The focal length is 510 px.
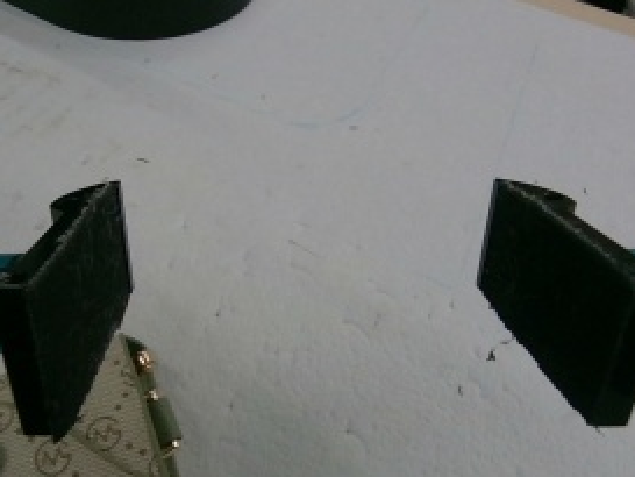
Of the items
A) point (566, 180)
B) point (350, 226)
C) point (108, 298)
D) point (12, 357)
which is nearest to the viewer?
point (12, 357)

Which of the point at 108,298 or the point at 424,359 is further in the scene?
the point at 424,359

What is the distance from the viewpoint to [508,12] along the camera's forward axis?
13.66 inches

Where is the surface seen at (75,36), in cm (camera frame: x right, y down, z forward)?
(-13.4, -11.3, 26.8)

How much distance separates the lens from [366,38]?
1.000 ft

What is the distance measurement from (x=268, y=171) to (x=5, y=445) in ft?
0.47

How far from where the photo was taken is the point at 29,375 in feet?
0.23

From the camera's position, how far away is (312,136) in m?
0.24

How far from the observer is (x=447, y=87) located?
286 millimetres

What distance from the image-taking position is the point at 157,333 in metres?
0.17

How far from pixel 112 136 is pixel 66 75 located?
5.4 centimetres

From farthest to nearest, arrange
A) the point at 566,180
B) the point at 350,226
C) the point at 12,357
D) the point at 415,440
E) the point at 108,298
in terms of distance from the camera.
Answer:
the point at 566,180
the point at 350,226
the point at 415,440
the point at 108,298
the point at 12,357

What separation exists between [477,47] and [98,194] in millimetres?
280

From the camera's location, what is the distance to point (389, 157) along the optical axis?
243 millimetres

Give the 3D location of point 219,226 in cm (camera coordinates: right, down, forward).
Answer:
(-4.0, -0.5, 20.2)

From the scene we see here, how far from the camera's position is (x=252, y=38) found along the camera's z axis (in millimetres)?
289

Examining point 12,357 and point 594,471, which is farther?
point 594,471

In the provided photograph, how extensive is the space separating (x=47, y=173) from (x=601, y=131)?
0.901ft

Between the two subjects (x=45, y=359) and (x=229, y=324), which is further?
(x=229, y=324)

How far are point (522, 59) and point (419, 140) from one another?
11.0cm

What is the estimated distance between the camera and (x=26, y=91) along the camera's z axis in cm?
23.4

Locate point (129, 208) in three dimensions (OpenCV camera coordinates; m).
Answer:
(-0.077, -0.012, 0.201)

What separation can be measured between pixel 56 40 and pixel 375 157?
7.26 inches
